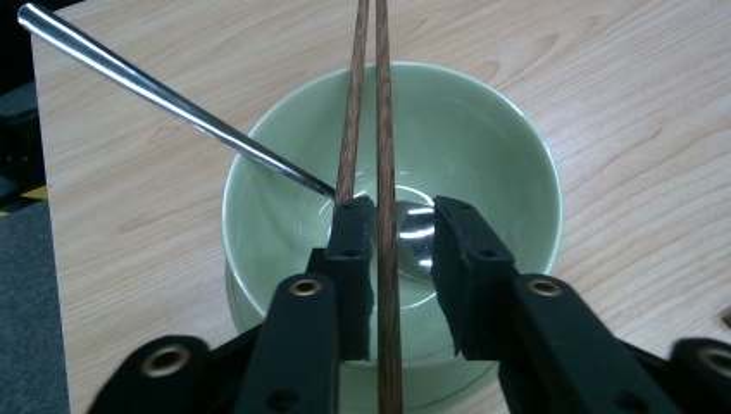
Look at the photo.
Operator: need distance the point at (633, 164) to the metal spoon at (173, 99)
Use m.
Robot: 0.232 metres
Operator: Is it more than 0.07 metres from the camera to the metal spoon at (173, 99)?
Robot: yes
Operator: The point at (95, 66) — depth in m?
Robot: 0.120 metres
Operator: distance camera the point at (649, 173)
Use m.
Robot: 0.204 metres
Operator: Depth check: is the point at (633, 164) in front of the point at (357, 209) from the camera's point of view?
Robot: no
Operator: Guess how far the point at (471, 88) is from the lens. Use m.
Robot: 0.153 metres
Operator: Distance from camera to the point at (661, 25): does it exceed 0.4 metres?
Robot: no
